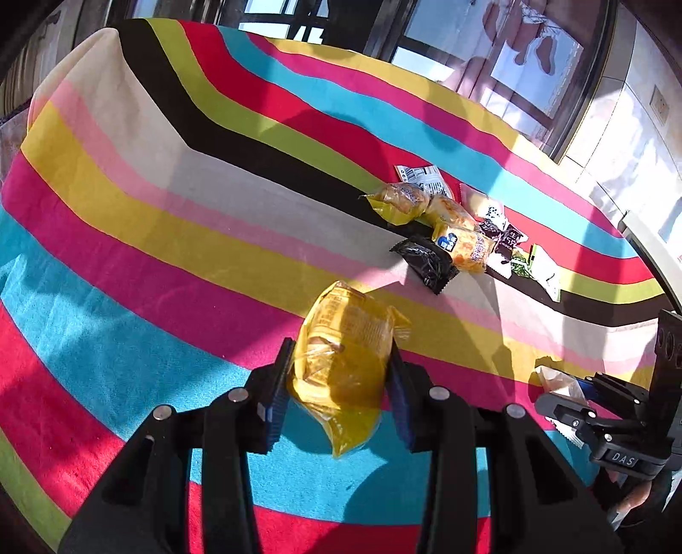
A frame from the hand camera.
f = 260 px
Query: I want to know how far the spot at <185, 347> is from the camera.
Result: Depth: 12 cm.
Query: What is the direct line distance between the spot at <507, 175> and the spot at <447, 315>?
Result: roughly 30 cm
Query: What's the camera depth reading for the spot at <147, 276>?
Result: Close to 13 cm.
